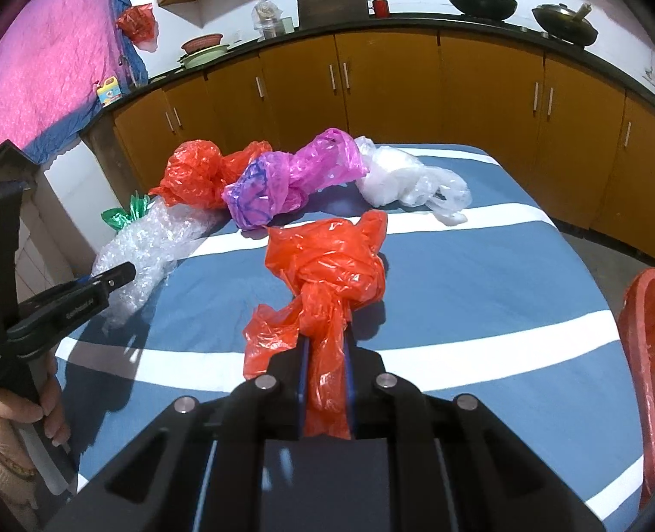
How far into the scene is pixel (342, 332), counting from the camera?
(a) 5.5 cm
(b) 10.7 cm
b
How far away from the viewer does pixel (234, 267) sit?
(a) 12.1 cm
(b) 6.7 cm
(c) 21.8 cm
c
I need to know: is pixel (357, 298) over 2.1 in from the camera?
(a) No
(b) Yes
b
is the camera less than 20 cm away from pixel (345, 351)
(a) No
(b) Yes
b
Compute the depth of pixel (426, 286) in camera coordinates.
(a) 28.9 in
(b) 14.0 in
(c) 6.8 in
c
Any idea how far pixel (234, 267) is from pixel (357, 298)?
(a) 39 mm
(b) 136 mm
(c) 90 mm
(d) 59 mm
b
